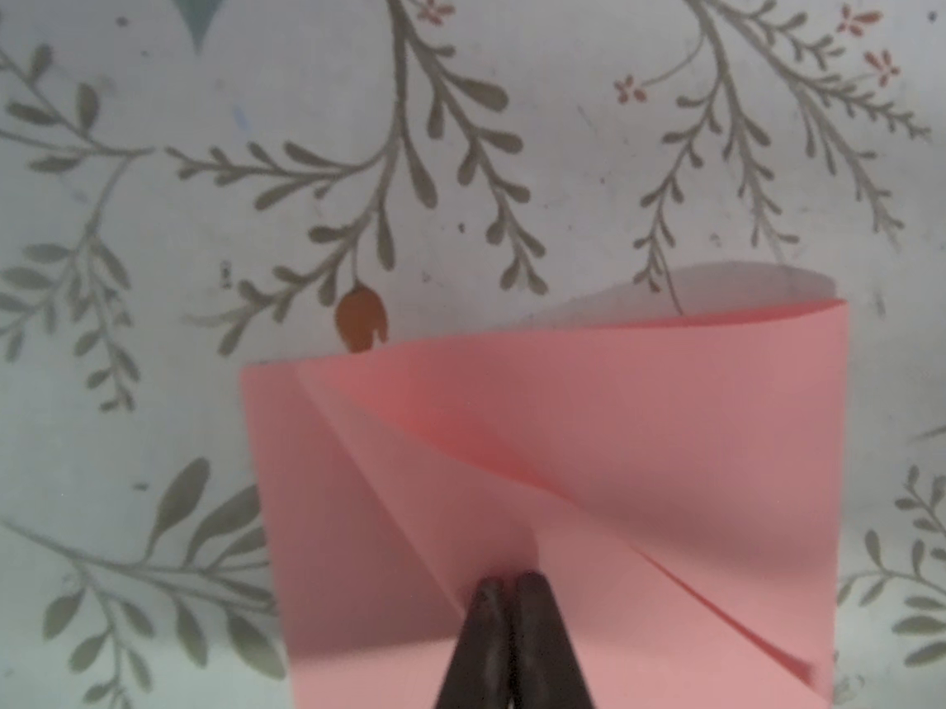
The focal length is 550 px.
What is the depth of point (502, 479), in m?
0.093
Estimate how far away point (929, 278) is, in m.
0.095
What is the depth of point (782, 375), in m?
0.094
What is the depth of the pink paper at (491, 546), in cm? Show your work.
Real size ≈ 10.0 cm
Opposite edges: (269, 546), (836, 546)
Size in pixels = 836 - 269 = 567 px
Depth = focal length · real size / size in pixels = 550 · 10.0 / 567 = 9.7 cm
